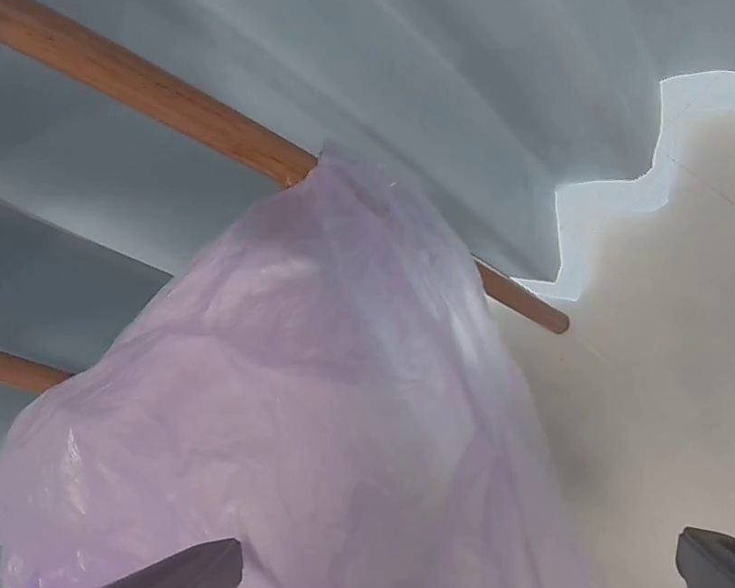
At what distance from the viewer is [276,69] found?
0.982 ft

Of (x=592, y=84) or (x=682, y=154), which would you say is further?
(x=682, y=154)

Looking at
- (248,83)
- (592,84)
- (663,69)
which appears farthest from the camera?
(663,69)

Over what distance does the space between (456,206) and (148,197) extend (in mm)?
268

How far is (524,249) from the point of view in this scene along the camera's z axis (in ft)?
1.57

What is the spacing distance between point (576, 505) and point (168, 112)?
521 millimetres

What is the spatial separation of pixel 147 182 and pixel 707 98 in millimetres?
641

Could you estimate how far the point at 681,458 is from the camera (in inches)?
15.35

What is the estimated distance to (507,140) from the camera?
18.33 inches

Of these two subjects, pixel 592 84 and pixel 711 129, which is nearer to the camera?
pixel 592 84

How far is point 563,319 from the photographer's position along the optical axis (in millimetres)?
528

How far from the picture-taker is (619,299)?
49.9cm

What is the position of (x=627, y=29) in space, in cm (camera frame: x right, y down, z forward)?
(25.3, -27.2, 39.1)

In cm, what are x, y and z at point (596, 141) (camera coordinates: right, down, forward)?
(23.5, -16.3, 44.4)

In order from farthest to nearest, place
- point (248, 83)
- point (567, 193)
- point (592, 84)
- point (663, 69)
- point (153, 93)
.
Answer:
point (567, 193) → point (663, 69) → point (592, 84) → point (248, 83) → point (153, 93)

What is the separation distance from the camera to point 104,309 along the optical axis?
0.44 metres

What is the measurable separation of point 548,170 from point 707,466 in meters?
0.38

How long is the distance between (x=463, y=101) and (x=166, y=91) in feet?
0.87

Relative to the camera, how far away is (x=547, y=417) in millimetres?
519

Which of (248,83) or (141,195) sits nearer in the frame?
(248,83)

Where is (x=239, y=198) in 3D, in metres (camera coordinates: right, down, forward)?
(-0.118, -0.086, 0.428)

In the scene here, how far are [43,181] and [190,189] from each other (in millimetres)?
122

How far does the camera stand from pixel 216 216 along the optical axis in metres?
0.42
